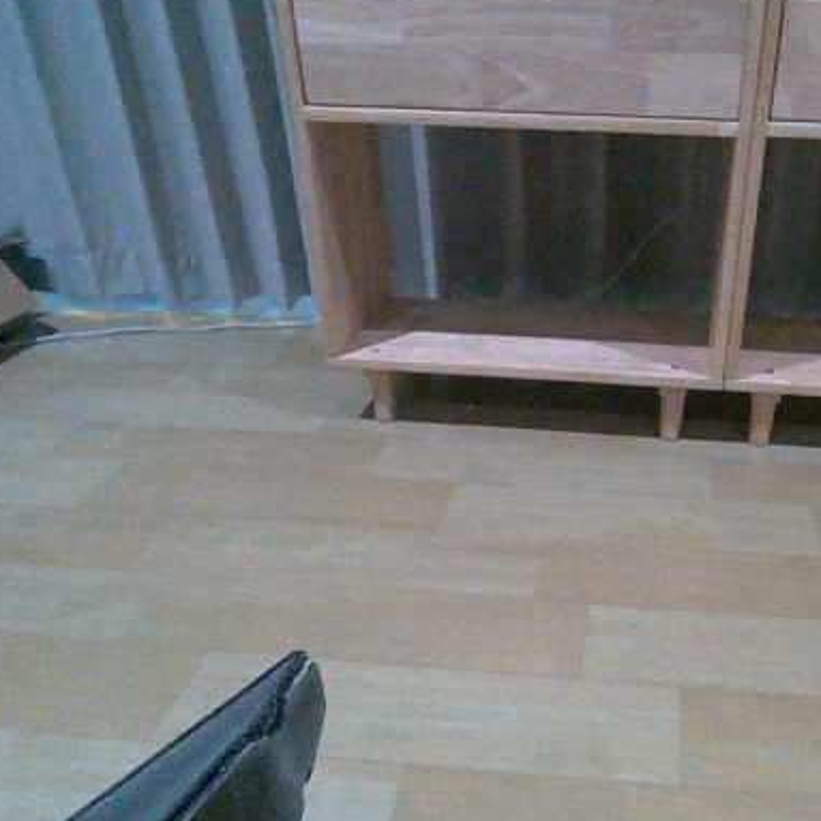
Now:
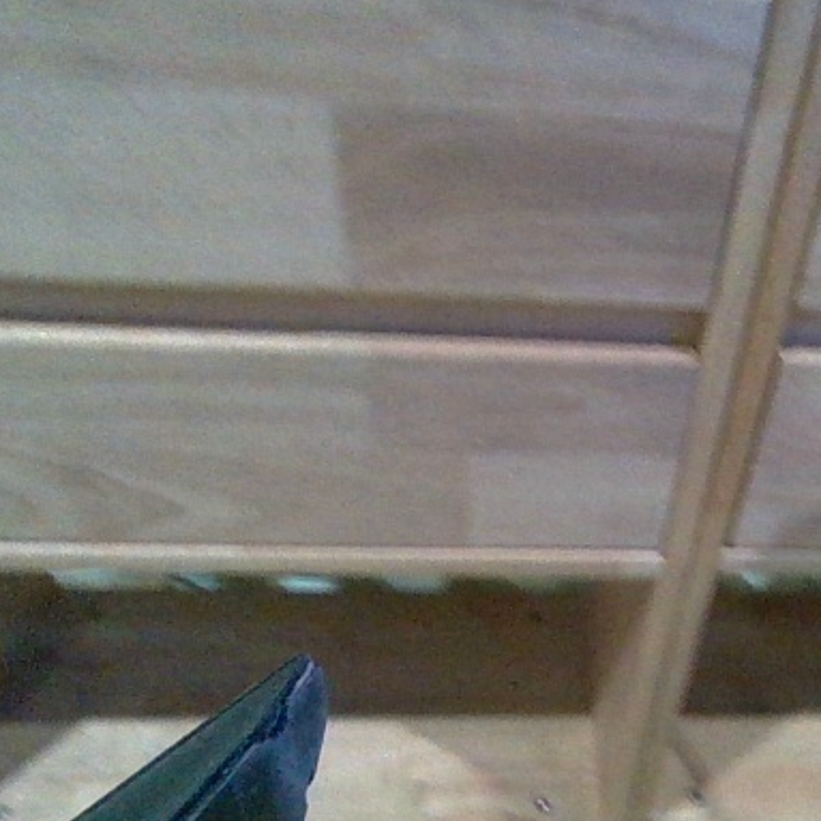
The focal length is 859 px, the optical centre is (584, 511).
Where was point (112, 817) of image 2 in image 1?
on the gripper
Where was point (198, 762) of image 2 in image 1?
on the gripper
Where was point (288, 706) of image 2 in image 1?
on the gripper
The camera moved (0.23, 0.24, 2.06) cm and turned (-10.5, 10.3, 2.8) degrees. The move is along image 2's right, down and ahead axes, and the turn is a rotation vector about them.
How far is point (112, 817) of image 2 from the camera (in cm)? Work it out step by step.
In image 1: it moves with the camera, so can't triangulate
Depth by eye ≈ 7.2 cm
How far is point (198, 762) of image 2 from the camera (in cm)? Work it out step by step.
In image 1: it moves with the camera, so can't triangulate
Depth by eye ≈ 7.9 cm
